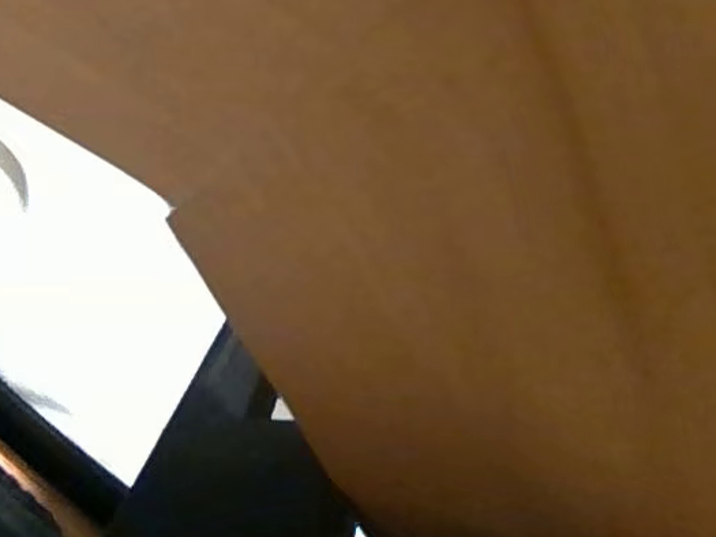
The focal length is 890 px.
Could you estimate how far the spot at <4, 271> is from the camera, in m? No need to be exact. 0.70 m
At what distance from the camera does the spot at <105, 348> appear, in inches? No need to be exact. 27 in
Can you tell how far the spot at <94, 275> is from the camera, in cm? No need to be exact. 72 cm
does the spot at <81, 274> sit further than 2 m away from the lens no
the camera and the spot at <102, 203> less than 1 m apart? yes
